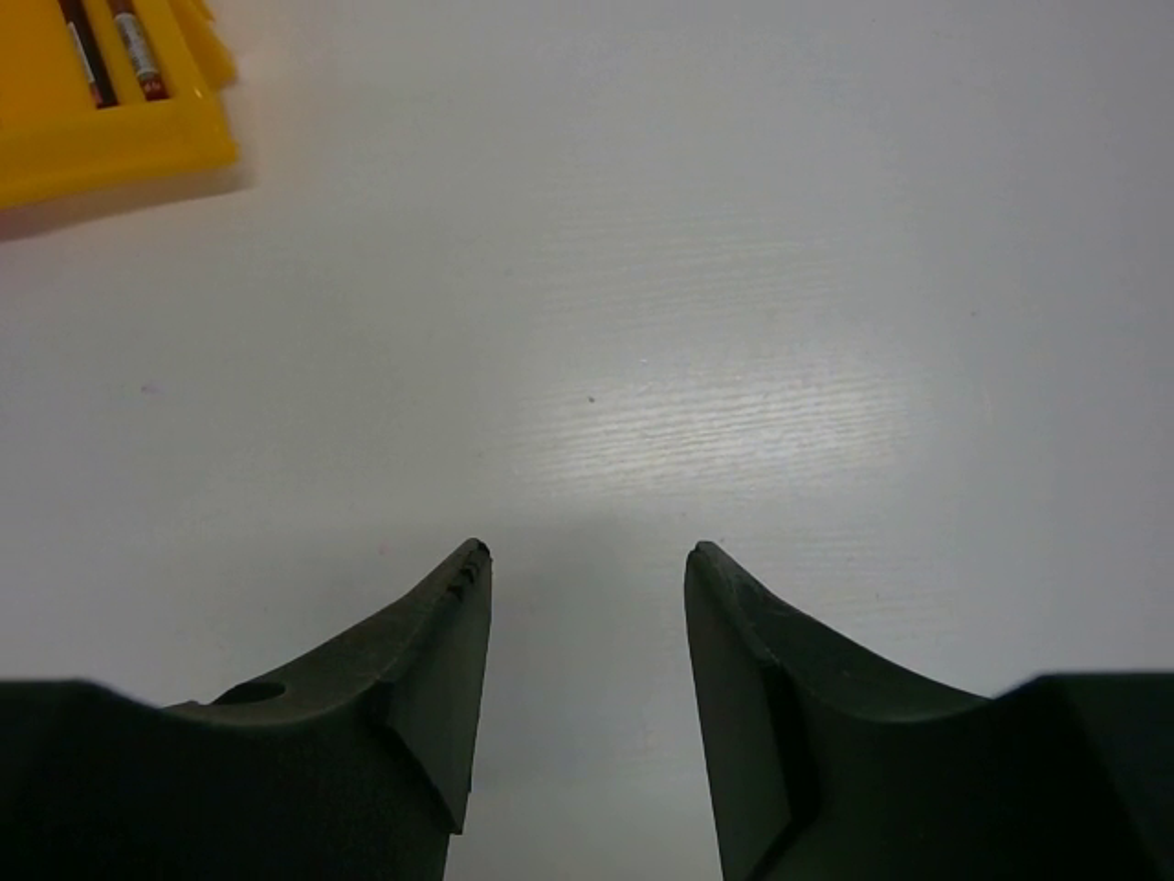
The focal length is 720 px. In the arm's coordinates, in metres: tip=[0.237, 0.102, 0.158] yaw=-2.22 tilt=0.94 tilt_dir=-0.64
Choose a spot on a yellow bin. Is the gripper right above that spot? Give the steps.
Yellow bin: at (129, 147)
Going straight down, the gripper lands at: (594, 537)
Offset right in the image ≈ -0.190 m
Offset up in the image ≈ 0.161 m
Image right, in the arm's axes = (cos(yaw), sin(yaw)) = (cos(-2.22), sin(-2.22)) = (-0.605, -0.797)
Image up, in the arm's axes = (-sin(yaw), cos(yaw)) = (0.797, -0.605)
Move = offset right × image right + offset up × image up = -0.190 × (-0.605, -0.797) + 0.161 × (0.797, -0.605) = (0.243, 0.054) m
New position = tip + move = (0.237, 0.102) + (0.243, 0.054) = (0.480, 0.156) m
Distance to move = √(0.243² + 0.054²) = 0.249 m
Lined up (within 0.02 m)? 0.249 ≥ 0.02, so no
